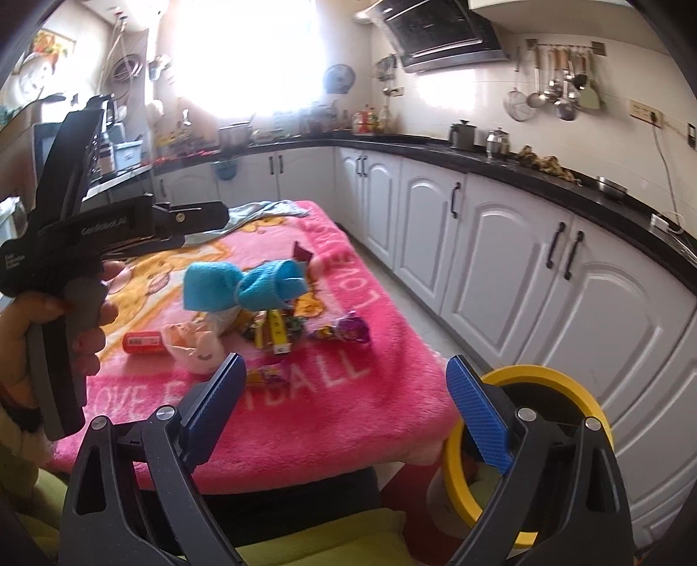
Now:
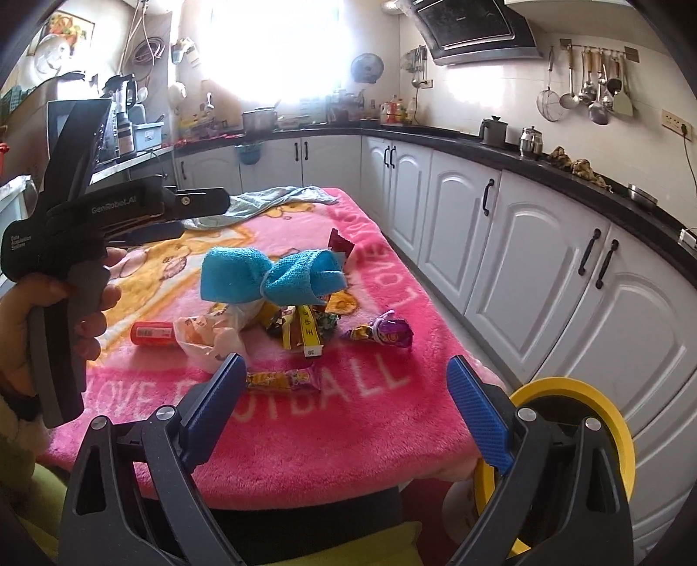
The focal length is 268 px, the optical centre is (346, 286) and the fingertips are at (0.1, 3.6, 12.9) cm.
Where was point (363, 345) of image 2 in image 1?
[328, 342]
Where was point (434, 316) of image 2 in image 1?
[393, 314]
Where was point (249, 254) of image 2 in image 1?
[223, 267]
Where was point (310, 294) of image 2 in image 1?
[277, 299]
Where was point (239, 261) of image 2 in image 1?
[215, 273]
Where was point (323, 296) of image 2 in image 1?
[289, 301]
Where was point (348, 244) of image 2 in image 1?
[308, 254]
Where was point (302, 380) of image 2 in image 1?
[273, 375]
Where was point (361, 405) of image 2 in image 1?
[326, 394]
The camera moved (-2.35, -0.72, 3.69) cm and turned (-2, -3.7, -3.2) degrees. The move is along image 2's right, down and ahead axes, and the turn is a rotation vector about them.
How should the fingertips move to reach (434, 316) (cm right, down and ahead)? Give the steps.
In image 1: (393, 314)
Lens distortion: too large to triangulate
Depth ≈ 31.5 cm
Right of the camera ≈ 10.9 cm
Down from the camera ≈ 3.7 cm
From the fingertips = (right, down, depth) − fingertips = (10.9, 3.7, 31.5) − (0.1, 3.6, 12.9) = (10.8, 0.1, 18.6) cm
If I closed now, would that point be between the fingertips? no
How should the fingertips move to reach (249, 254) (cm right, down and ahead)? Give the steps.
In image 1: (223, 267)
Lens distortion: small
With the camera's turn undone = (223, 267) rotated by (2, 3.7, 3.2) degrees = (244, 252)
Shift in x = 244 − 249 = -5 px, too small to triangulate
Depth ≈ 26.6 cm
Right of the camera ≈ -10.1 cm
Down from the camera ≈ -3.4 cm
From the fingertips = (right, down, depth) − fingertips = (-10.1, -3.4, 26.6) − (0.1, 3.6, 12.9) = (-10.2, -7.0, 13.7) cm
If I closed now, would that point be between the fingertips? no
